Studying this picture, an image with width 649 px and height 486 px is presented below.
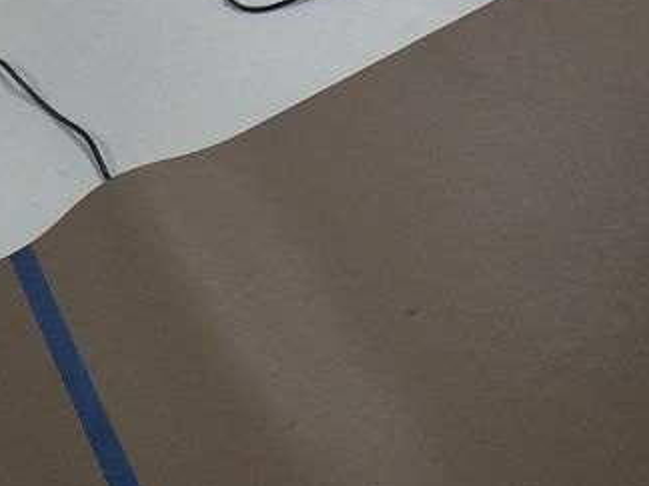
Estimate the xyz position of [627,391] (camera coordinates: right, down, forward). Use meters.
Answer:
(0.101, 0.049, 0.309)

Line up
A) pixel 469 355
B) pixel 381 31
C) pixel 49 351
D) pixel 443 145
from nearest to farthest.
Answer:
pixel 469 355 → pixel 49 351 → pixel 443 145 → pixel 381 31

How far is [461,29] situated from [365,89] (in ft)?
0.17

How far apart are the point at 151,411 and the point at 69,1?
0.40m

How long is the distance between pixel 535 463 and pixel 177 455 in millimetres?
122

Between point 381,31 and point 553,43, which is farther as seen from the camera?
point 381,31

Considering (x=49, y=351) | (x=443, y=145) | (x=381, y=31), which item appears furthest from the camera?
(x=381, y=31)

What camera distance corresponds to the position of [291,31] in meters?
0.59

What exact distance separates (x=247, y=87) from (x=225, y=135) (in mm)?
38

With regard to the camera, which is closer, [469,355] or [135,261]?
[469,355]

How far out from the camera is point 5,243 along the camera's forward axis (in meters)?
0.53

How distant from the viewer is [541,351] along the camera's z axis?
12.70 inches

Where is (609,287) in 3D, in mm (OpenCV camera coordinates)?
(101, 16, 333)

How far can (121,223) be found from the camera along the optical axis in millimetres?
384

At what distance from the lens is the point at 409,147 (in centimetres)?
38.5

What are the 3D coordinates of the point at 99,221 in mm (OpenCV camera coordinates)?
(-94, -9, 387)

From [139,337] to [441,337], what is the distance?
0.375 ft

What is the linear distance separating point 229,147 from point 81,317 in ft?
0.32

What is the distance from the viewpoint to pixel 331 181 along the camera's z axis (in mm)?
381

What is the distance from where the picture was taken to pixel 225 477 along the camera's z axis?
0.31m

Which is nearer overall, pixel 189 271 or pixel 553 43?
pixel 189 271

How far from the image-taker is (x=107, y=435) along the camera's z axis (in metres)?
0.33

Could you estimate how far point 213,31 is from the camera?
1.976 ft
